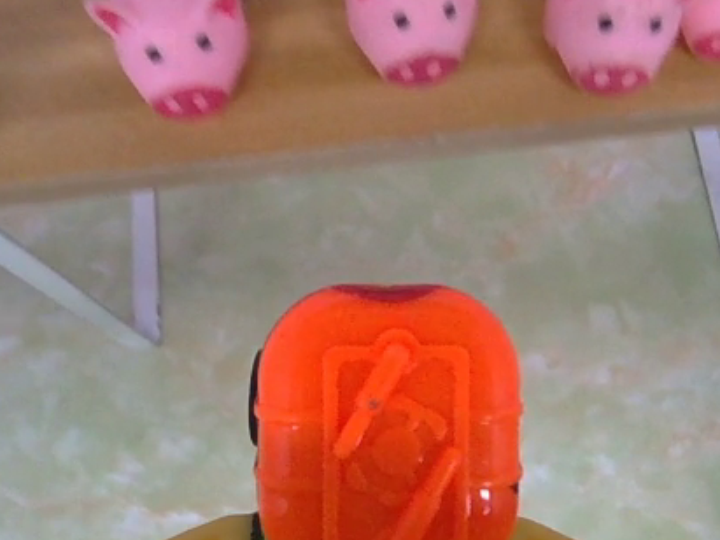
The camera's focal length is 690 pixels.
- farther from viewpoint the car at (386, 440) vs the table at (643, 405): the table
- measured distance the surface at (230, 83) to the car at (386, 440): 128 mm
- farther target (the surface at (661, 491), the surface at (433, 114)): the surface at (661, 491)
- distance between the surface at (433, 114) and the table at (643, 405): 202 mm
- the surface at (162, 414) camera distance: 312 mm
